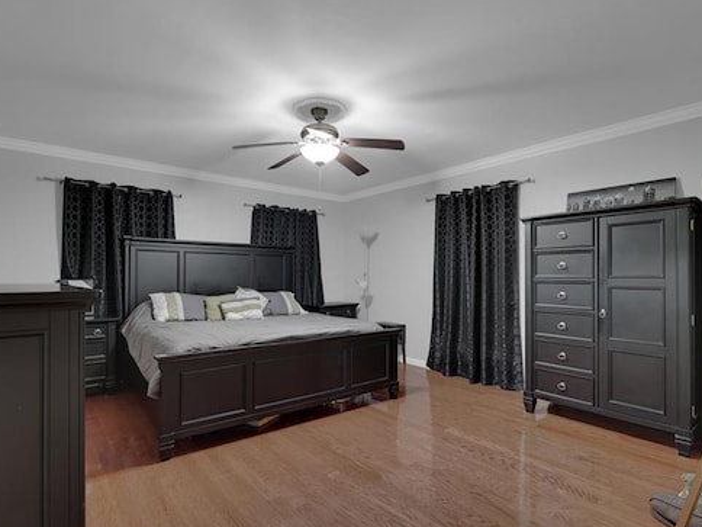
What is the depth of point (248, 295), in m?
4.58
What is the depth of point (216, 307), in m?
4.24
